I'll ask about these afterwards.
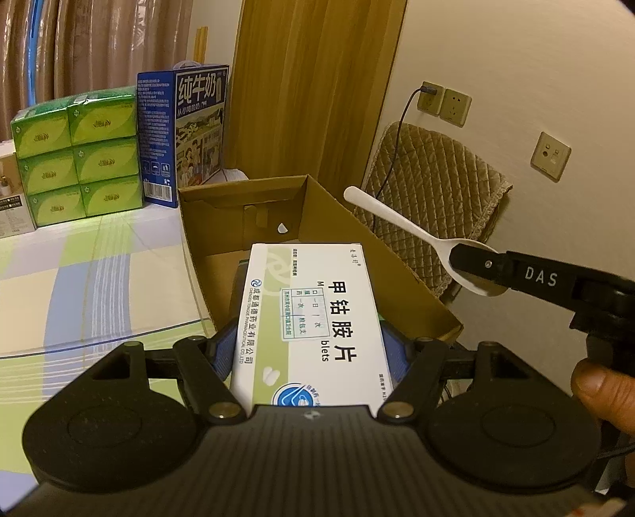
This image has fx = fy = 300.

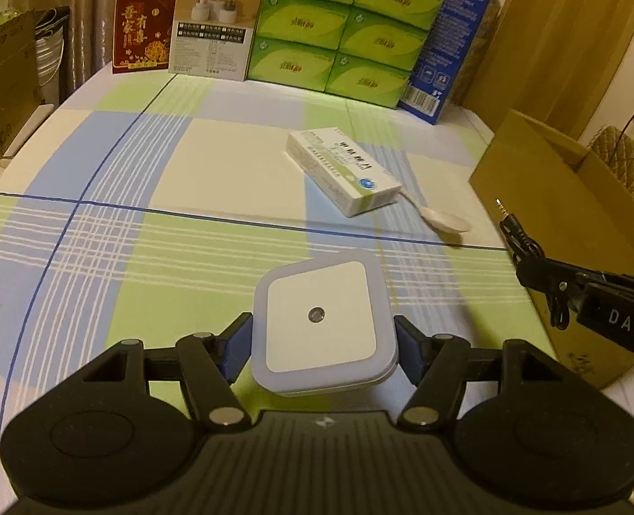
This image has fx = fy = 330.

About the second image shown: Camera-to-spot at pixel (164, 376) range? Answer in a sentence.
It's roughly 9.0 cm from the lens.
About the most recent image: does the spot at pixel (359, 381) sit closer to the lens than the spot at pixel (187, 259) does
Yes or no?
Yes
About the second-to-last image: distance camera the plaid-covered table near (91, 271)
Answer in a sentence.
It's 38.7 cm away.
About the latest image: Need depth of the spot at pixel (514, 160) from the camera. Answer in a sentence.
The spot at pixel (514, 160) sits about 33.9 cm away.
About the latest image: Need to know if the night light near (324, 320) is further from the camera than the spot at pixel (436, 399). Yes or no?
Yes
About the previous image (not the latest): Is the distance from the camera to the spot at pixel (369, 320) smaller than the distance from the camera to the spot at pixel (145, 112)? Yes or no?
Yes
